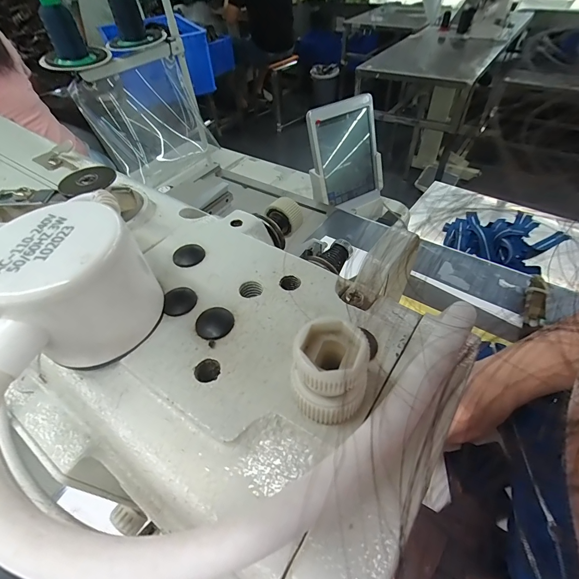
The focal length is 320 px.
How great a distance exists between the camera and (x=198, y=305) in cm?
11.0

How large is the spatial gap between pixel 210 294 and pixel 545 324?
0.431 metres

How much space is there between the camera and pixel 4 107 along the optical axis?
89.3 centimetres

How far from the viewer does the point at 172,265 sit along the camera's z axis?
0.123 m

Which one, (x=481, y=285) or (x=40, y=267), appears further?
(x=481, y=285)

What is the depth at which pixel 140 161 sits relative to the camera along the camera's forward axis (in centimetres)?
76.5

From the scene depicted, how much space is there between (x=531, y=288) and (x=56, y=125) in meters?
1.351

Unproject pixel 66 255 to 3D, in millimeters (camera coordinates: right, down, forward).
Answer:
(-56, -9, 80)

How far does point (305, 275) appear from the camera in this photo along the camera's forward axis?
0.116m

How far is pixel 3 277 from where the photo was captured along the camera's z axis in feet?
0.250

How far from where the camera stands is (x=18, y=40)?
1.348 metres

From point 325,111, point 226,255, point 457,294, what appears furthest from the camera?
point 325,111

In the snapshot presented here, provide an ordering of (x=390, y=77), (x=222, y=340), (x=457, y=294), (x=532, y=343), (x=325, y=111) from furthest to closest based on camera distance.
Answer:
1. (x=390, y=77)
2. (x=325, y=111)
3. (x=457, y=294)
4. (x=532, y=343)
5. (x=222, y=340)

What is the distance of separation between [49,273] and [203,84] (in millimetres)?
1553

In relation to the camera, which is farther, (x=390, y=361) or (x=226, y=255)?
(x=226, y=255)

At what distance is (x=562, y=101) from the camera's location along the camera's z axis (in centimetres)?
207.0

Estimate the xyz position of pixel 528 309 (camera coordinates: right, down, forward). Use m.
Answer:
(0.298, 0.025, 0.401)

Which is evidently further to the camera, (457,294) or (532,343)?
(457,294)

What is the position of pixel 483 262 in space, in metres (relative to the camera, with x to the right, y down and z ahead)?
(0.283, -0.039, 0.470)

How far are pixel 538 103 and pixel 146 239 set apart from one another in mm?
2758

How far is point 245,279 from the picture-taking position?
4.60 inches

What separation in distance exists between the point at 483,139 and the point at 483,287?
86.28 inches

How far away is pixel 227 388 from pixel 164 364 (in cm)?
2.2
